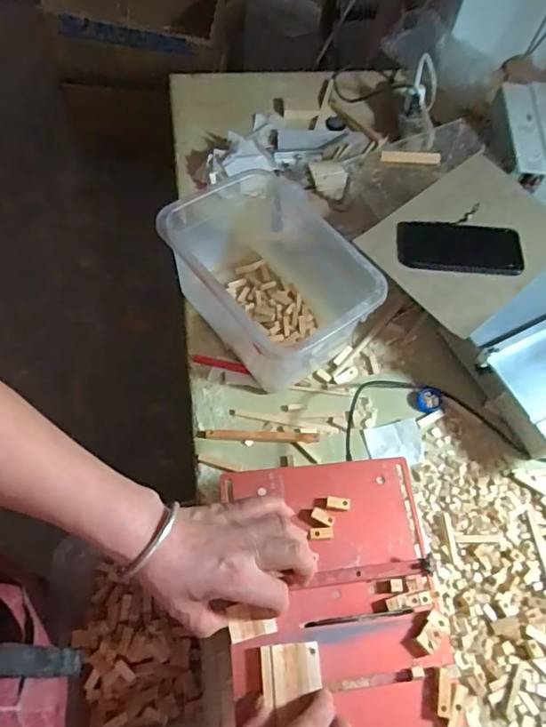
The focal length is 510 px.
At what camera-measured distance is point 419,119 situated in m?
0.88

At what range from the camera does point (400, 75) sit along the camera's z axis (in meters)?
0.99

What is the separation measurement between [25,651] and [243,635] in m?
0.17

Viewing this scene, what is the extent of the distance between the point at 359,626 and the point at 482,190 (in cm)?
59.8

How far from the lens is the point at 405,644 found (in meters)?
0.46

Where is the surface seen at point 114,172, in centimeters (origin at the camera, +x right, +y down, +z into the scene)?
(-49.9, -59.9, 161.5)

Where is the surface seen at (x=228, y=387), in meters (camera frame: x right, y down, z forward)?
(-0.061, 0.032, 0.696)

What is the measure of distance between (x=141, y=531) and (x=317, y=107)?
31.90 inches

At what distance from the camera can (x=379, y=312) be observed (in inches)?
29.43

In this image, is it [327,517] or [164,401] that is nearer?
[327,517]

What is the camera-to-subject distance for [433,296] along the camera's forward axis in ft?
2.18

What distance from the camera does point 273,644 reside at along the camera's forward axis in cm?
44.5

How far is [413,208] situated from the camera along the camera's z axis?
0.71 m

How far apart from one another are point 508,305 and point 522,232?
122mm

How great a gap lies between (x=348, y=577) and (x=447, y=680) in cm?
11.5

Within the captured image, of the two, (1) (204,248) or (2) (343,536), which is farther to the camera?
(1) (204,248)

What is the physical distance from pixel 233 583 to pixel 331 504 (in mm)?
142

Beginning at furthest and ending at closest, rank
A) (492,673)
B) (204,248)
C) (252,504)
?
1. (204,248)
2. (492,673)
3. (252,504)

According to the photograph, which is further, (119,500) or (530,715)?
(530,715)

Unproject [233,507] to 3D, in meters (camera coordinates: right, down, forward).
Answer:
(-0.035, 0.125, 0.448)

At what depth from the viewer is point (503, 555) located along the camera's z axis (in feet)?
2.00

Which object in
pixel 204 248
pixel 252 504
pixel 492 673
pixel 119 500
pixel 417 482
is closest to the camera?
pixel 119 500

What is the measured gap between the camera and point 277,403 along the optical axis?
68.8cm
